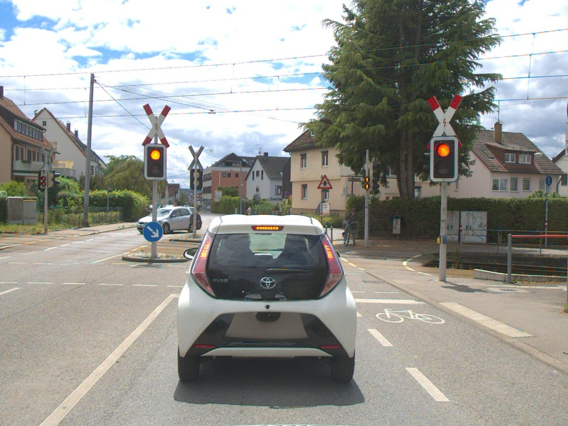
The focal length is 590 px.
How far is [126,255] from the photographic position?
63.9ft

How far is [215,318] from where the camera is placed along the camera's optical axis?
196 inches

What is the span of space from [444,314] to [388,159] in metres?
19.1

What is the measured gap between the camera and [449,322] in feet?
27.8

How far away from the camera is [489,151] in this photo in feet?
200

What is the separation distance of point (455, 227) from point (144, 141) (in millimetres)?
15852

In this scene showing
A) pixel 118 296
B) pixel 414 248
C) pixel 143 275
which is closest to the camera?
pixel 118 296

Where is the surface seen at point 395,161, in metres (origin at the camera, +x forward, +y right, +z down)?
(29.10, 5.52, -2.43)

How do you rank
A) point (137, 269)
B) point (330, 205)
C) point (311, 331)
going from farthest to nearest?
point (330, 205) → point (137, 269) → point (311, 331)

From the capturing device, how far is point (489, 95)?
25.3m

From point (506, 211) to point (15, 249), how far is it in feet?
67.2

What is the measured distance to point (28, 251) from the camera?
20.6m

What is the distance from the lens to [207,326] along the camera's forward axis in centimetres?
498

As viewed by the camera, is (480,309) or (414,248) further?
(414,248)

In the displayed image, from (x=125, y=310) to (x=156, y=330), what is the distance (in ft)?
5.05

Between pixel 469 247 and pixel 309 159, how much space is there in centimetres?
3170

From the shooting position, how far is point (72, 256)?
18.6m

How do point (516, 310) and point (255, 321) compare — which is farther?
point (516, 310)

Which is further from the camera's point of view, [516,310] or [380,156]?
[380,156]

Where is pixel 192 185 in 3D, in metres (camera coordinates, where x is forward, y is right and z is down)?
(29.97, -4.72, -1.34)

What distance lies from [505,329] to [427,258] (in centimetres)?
1430

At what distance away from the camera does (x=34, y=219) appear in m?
33.5

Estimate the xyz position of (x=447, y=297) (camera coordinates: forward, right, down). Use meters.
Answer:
(10.90, 3.02, 1.49)
